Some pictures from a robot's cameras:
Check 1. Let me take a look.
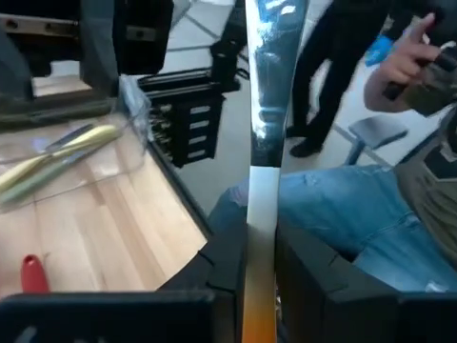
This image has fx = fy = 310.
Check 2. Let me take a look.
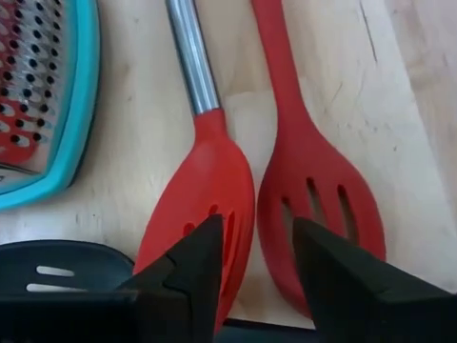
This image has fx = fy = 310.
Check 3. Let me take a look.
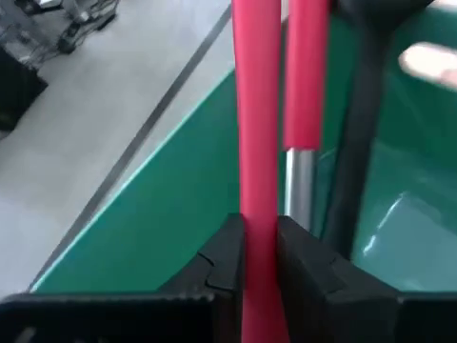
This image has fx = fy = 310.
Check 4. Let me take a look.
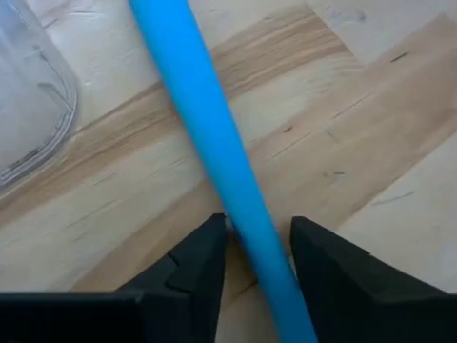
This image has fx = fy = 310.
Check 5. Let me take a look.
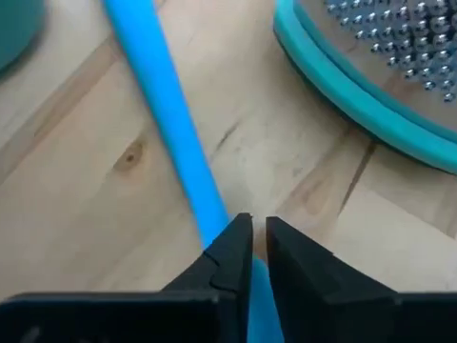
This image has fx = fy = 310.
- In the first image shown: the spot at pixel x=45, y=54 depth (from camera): 20 cm.
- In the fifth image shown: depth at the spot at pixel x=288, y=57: 15 cm.
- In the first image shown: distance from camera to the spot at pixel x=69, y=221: 41 cm.
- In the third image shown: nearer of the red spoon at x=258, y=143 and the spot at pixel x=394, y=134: The red spoon at x=258, y=143.
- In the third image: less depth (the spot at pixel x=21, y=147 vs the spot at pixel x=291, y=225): The spot at pixel x=291, y=225.
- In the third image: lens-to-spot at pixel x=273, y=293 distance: 10 cm.
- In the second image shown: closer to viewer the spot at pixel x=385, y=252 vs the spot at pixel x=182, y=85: The spot at pixel x=385, y=252.
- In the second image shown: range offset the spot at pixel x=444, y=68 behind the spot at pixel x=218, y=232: 6 cm.
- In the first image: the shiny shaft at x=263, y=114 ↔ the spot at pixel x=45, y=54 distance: 18 cm.
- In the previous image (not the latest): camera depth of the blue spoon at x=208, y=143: 11 cm.
